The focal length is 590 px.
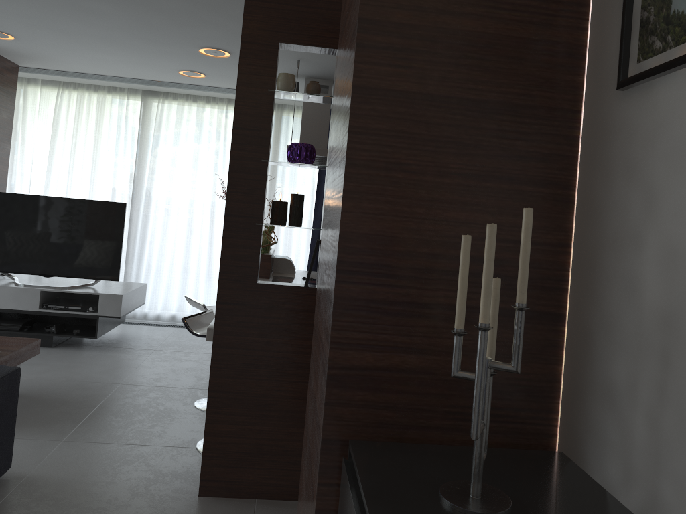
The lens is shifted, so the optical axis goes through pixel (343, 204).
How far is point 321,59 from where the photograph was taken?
4.67 meters

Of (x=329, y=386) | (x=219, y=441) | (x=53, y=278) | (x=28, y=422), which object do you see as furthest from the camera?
(x=53, y=278)

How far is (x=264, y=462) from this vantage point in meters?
2.70

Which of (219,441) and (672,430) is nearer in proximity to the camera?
(672,430)

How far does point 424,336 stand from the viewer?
1.07m

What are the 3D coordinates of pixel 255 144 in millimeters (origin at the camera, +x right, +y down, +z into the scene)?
(-403, -277, 2728)

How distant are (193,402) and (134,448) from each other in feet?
2.74

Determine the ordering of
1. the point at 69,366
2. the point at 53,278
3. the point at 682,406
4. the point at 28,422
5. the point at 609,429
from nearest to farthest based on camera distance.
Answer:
1. the point at 682,406
2. the point at 609,429
3. the point at 28,422
4. the point at 69,366
5. the point at 53,278

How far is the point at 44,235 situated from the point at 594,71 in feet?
17.0

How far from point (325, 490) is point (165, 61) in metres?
4.74

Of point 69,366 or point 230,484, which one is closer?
point 230,484

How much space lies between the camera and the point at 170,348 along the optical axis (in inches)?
213

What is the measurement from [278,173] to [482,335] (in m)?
6.05

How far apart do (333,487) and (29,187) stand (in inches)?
255

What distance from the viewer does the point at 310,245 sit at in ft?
22.0

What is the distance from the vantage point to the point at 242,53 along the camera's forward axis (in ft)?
8.96

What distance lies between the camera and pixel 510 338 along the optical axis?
1.08 m

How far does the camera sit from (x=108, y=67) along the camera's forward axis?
5609 mm

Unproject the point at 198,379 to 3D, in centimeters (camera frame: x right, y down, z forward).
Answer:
(-110, 134, 450)

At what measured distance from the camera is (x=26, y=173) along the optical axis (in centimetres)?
652

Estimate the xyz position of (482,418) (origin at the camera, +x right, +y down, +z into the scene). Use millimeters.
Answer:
(198, 305, 842)

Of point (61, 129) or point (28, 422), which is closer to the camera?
point (28, 422)

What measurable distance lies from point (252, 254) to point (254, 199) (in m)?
0.26
